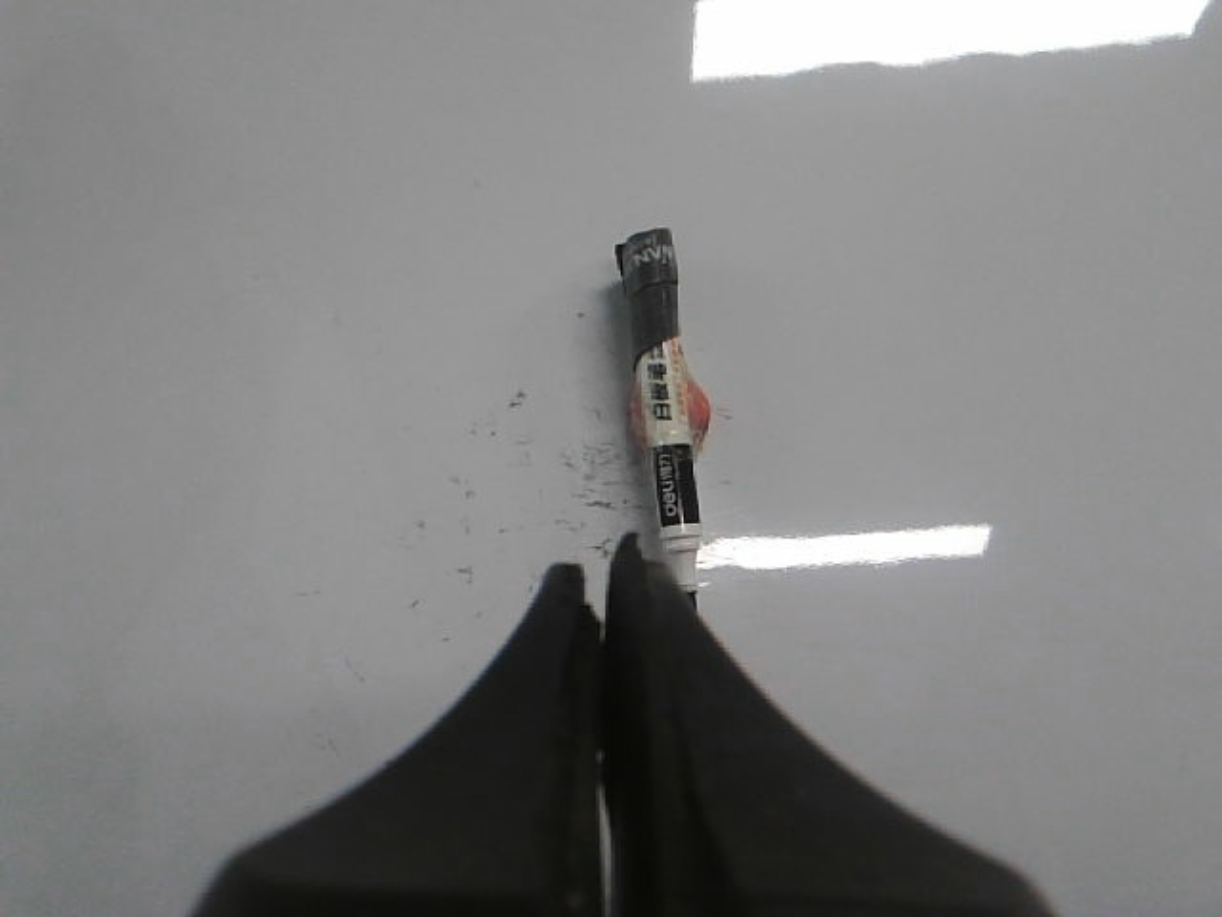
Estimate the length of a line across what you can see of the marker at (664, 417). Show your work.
Real size ≈ 2.9 cm
Edges: (632, 422), (711, 412)
Size in the image = √((711 - 632)² + (422 - 412)²) = 80 px
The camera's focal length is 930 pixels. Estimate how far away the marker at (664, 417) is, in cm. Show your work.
Distance = focal length × real size / size in the image = 930 × 2.9 / 80 = 33.7 cm
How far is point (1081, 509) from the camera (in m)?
0.346
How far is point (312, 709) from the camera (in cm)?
33.2
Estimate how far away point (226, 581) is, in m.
0.341
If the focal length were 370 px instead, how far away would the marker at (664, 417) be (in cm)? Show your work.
Distance = focal length × real size / size in the image = 370 × 2.9 / 80 = 13.4 cm
